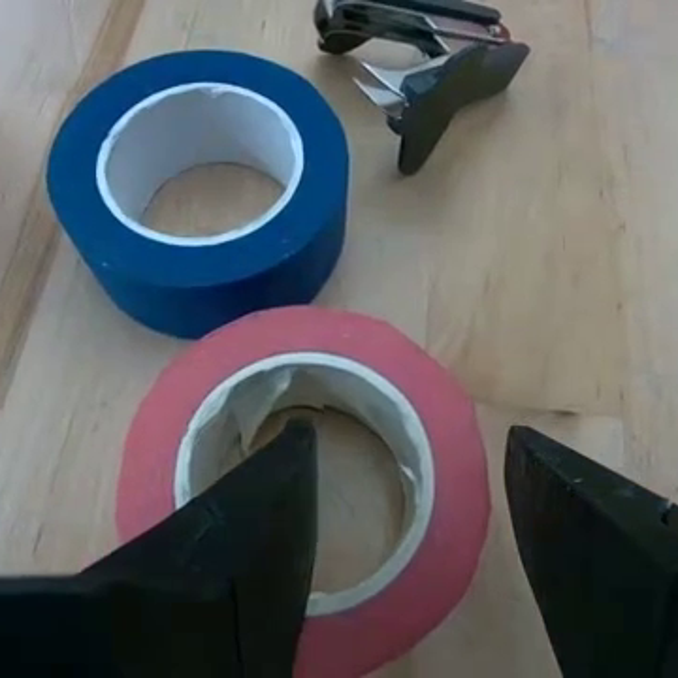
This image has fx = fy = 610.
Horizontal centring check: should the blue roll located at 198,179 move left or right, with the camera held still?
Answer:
right
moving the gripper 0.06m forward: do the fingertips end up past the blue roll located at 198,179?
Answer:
no
